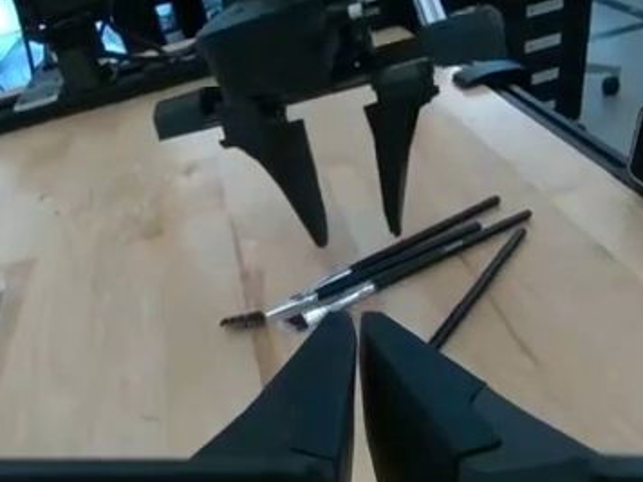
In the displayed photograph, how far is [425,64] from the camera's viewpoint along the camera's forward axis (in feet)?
0.864

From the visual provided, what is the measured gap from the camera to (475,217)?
0.360 metres

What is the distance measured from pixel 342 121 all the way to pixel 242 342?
0.250m

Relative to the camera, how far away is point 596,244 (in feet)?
1.053

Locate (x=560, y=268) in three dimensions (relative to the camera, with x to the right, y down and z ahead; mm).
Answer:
(125, 14, 312)

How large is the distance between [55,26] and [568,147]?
0.523 metres

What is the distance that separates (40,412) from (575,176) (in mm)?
339

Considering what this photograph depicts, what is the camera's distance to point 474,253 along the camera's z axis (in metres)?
0.333

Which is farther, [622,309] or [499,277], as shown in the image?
[499,277]

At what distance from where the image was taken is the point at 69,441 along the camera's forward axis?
274 mm

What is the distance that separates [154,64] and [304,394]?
0.657m

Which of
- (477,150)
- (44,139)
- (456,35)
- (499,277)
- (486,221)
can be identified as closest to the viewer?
(456,35)

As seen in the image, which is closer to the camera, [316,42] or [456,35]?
[316,42]

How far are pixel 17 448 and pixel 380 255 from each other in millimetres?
212

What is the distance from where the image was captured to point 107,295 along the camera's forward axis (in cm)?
36.1

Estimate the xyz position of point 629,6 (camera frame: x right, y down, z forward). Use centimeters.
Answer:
(144.4, -110.4, 278.3)

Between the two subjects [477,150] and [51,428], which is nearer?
[51,428]

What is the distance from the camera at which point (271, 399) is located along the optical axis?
7.0cm

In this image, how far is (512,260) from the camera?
32.2cm

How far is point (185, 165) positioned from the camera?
48.7 cm

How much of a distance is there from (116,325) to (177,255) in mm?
66

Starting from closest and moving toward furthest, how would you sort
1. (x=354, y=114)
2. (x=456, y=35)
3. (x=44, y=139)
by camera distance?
(x=456, y=35)
(x=354, y=114)
(x=44, y=139)

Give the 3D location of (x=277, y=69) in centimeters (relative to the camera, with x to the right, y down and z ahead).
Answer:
(-1.8, -7.0, 23.9)
